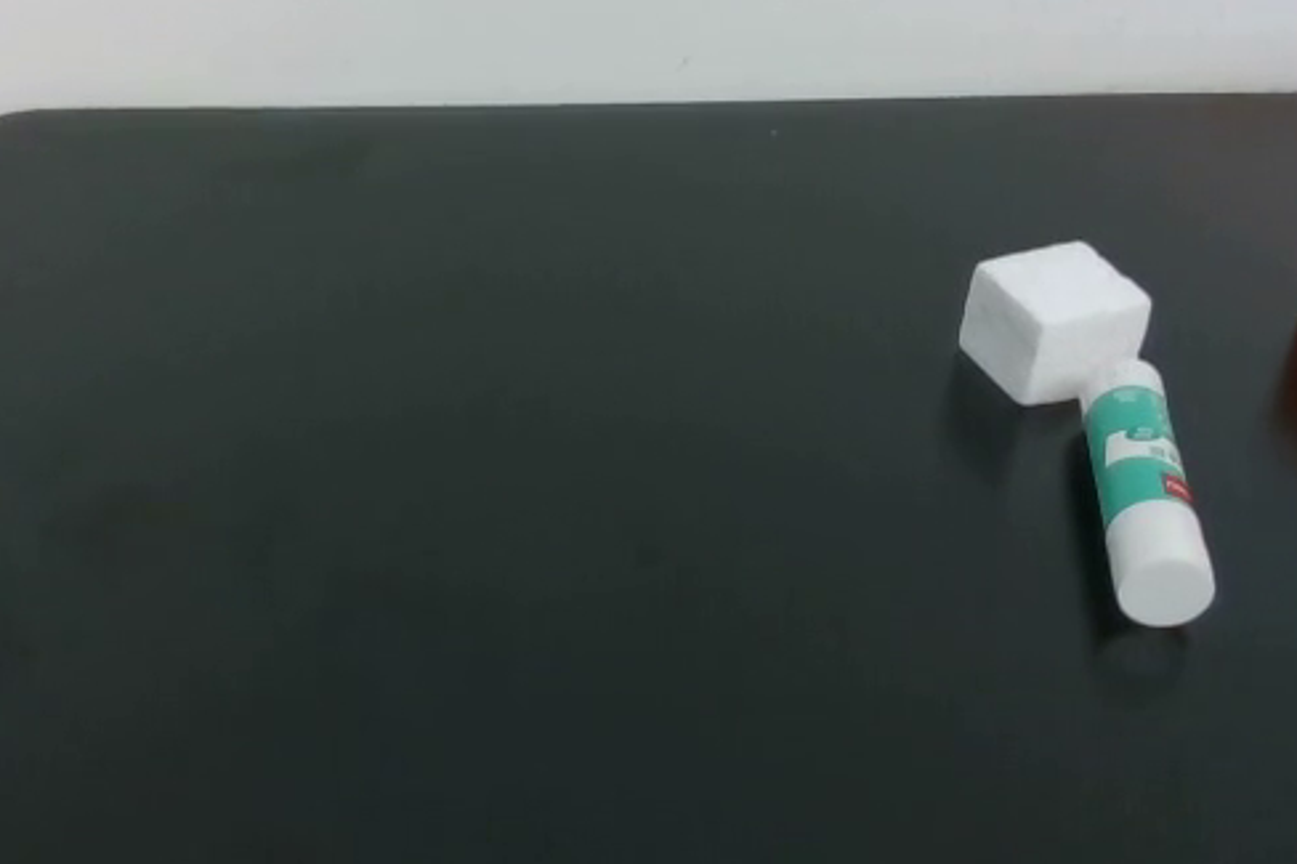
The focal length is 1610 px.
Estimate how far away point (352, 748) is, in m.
0.333
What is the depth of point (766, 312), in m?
0.481
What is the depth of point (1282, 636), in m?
0.369
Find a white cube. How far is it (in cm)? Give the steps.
Position in the image: (1056, 317)
Edges: (994, 378), (1105, 260)
Size in pixels = sqrt((1105 - 994)**2 + (378 - 260)**2) = 162 px
Physical size ~ 4.4 cm
Depth = focal length * physical size / size in pixels = 1610 * 4.4 / 162 = 43.7 cm
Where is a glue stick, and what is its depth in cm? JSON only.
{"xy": [1141, 495], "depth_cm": 38.3}
